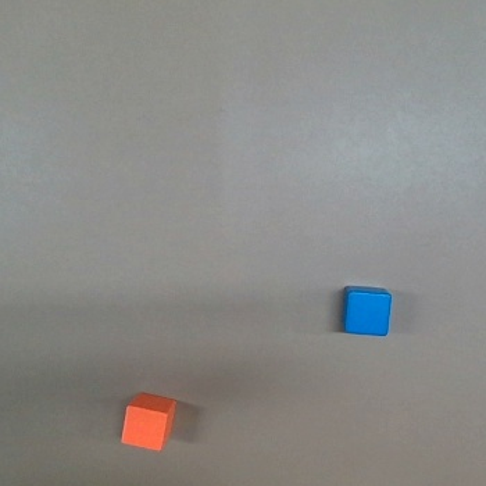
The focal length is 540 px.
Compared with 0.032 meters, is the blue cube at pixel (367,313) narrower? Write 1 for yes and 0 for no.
0
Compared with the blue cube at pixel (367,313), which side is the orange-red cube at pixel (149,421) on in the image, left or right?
left
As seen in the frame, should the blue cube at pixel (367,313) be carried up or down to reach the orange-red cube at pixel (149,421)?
down
